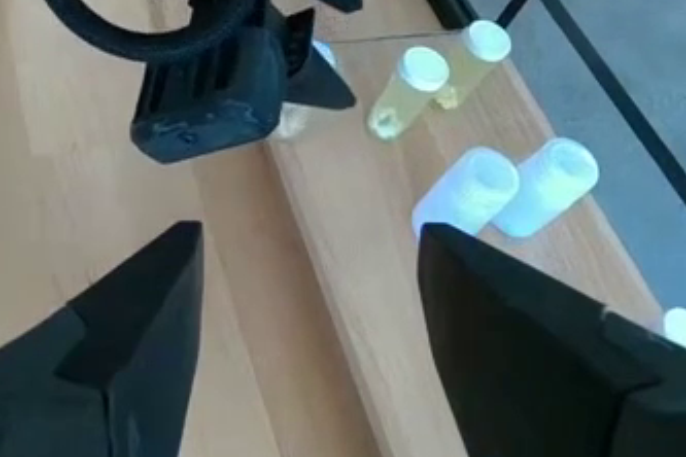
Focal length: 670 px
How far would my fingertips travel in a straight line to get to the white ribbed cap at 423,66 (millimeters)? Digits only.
278
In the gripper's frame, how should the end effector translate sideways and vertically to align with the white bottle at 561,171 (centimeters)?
right by 15.3, then down by 8.0
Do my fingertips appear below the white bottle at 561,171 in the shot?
yes
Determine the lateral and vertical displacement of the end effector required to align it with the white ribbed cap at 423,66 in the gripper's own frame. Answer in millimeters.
right by 86, then down by 33
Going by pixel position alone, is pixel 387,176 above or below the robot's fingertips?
above
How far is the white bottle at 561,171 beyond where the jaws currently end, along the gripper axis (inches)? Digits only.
8.9
